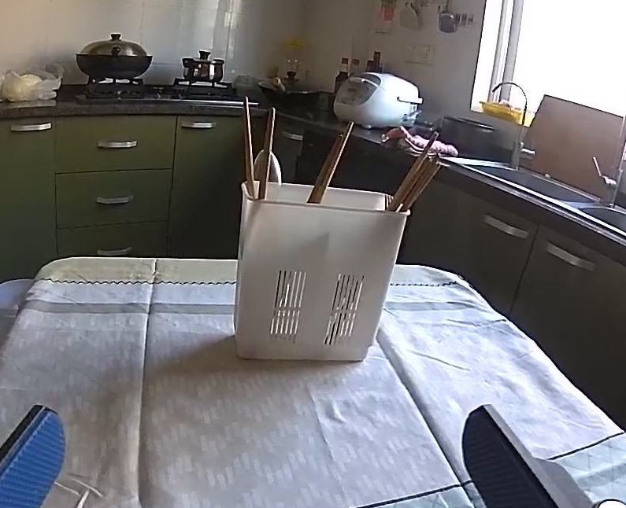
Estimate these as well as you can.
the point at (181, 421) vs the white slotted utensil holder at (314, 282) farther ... the white slotted utensil holder at (314, 282)
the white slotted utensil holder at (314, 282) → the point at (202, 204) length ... 162.8 cm
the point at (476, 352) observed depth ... 52.4 cm
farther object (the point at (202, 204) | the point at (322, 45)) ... the point at (322, 45)
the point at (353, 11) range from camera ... 217.3 cm
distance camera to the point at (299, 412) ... 38.7 cm
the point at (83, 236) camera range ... 174.3 cm
